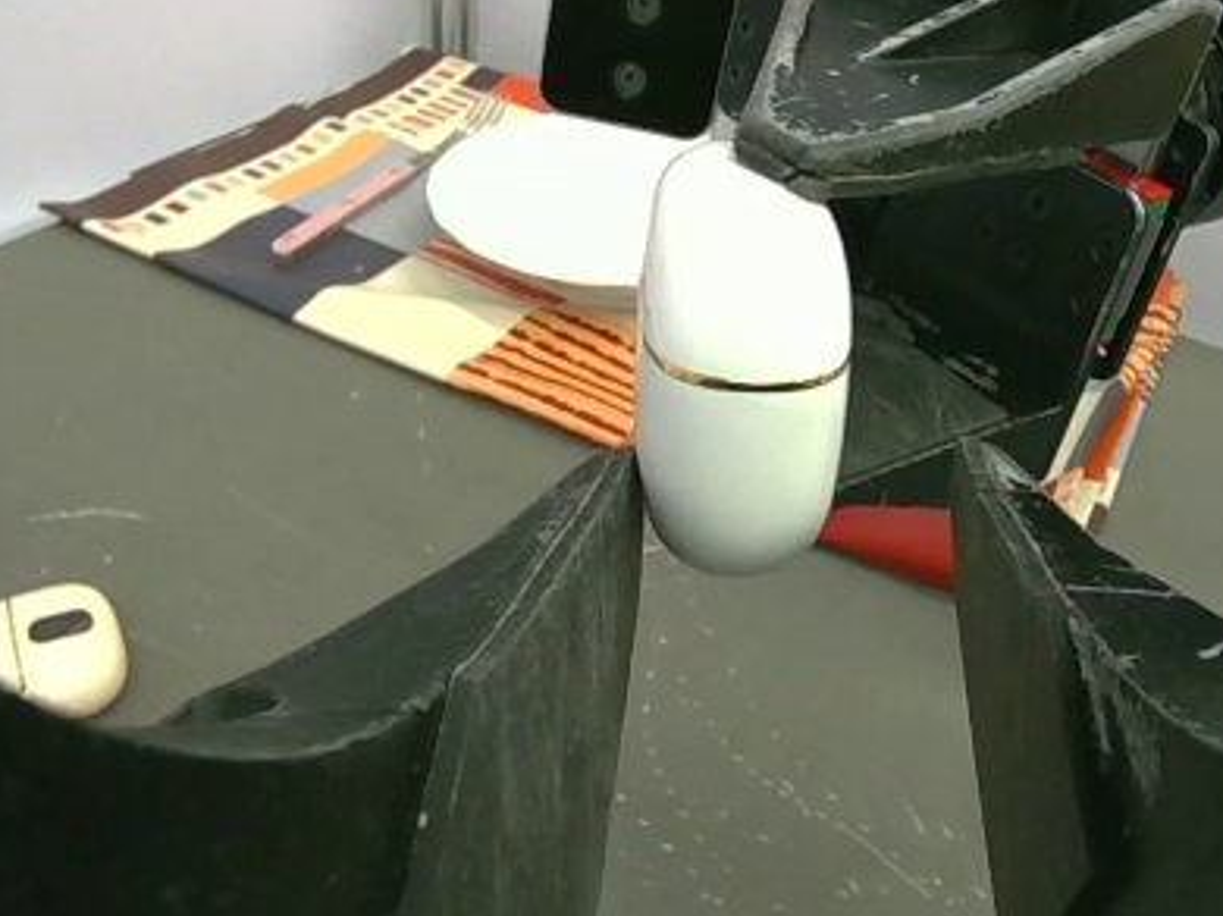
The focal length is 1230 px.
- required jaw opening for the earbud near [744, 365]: 0.022 m
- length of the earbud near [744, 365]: 0.044 m
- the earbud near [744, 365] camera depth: 0.124 m
